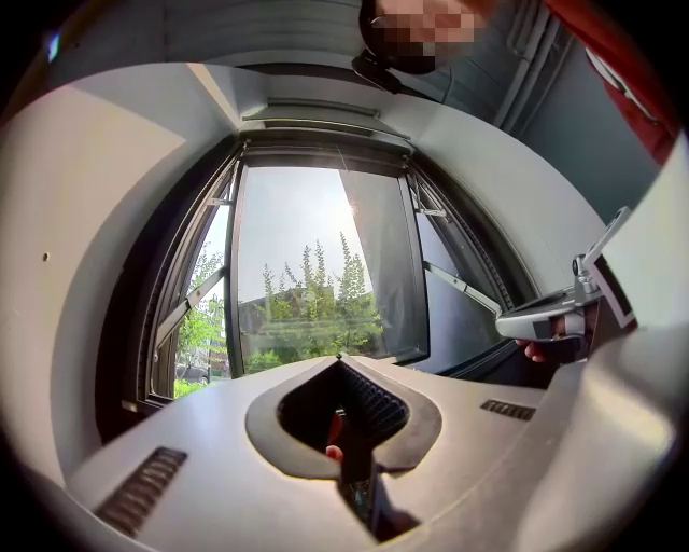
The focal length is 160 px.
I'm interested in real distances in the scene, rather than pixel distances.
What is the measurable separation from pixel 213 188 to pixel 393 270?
2.013ft

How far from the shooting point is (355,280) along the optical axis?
1.812 feet

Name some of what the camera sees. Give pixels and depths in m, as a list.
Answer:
- sky [307,217]: 0.538 m
- trees [324,303]: 0.516 m

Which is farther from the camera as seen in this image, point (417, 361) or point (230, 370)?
point (417, 361)

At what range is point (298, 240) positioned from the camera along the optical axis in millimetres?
521

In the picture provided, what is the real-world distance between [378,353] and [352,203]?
0.565 m

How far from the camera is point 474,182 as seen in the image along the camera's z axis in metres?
0.383

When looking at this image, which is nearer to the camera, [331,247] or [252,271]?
[252,271]

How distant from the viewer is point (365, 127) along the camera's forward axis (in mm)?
551

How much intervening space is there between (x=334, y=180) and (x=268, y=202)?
0.866 ft

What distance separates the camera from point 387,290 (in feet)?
1.900

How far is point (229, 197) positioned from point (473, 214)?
74.8 centimetres

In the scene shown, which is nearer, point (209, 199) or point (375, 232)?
point (209, 199)

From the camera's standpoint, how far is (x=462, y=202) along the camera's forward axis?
41.0 cm

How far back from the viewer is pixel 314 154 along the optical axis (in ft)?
1.735

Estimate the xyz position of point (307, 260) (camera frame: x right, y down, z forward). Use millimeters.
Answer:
(-115, -51, 521)

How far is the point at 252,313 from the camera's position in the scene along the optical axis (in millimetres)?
456

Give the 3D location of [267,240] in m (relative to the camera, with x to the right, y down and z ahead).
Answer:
(-0.244, -0.113, 0.494)
